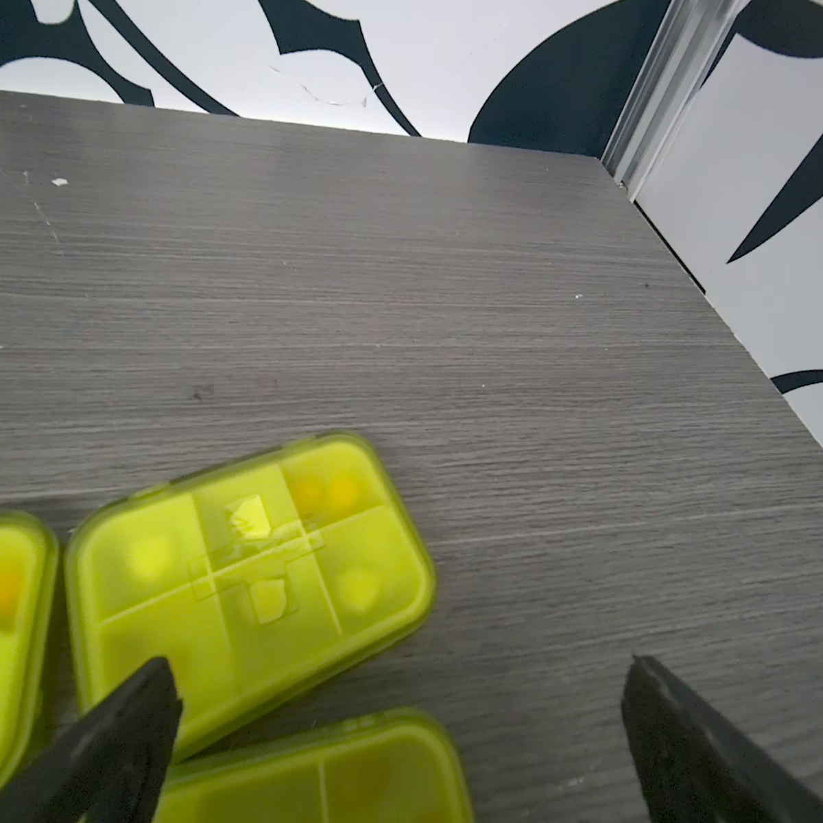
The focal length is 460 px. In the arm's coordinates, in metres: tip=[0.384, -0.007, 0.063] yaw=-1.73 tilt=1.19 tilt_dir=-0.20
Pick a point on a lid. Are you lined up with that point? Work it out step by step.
Lid: at (257, 570)
Where the gripper would land if lowered vertically: (403, 713)
Gap right in the image ≈ -0.043 m
Gap up in the image ≈ 0.031 m
Image right, in the arm's axes = (cos(yaw), sin(yaw)) = (cos(-1.73), sin(-1.73)) = (-0.159, -0.987)
Image up, in the arm's axes = (-sin(yaw), cos(yaw)) = (0.987, -0.159)
Move = gap right × image right + gap up × image up = -0.043 × (-0.159, -0.987) + 0.031 × (0.987, -0.159) = (0.037, 0.038) m
Target = tip + move = (0.384, -0.007) + (0.037, 0.038) = (0.421, 0.031) m
Length of the move = √(0.037² + 0.038²) = 0.053 m
Lined up (within 0.02 m)? 0.053 ≥ 0.02, so no
